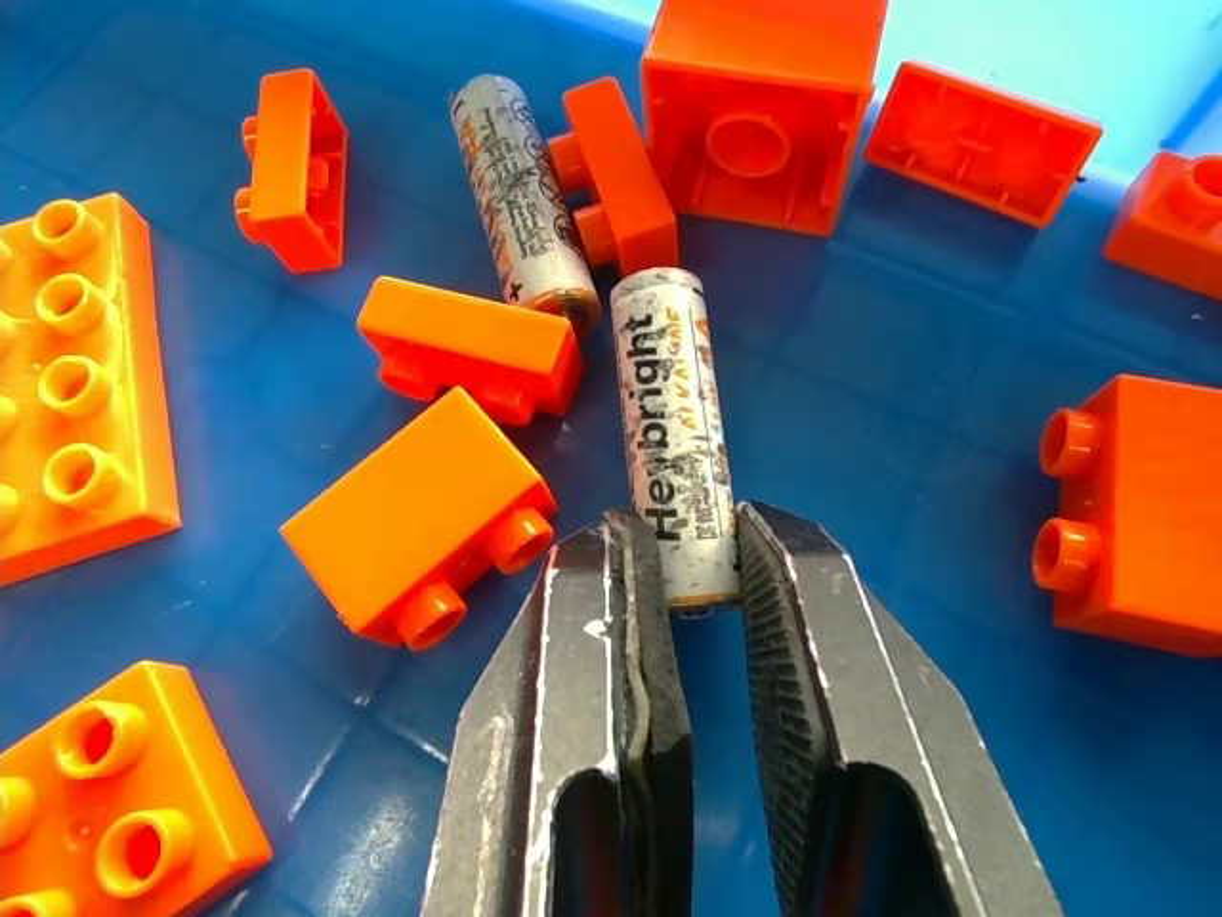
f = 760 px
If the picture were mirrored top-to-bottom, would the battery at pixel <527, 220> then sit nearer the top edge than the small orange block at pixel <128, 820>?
No

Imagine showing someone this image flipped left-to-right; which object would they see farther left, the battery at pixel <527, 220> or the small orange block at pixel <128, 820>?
The battery

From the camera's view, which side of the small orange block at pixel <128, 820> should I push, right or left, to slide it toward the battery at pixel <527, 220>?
Left

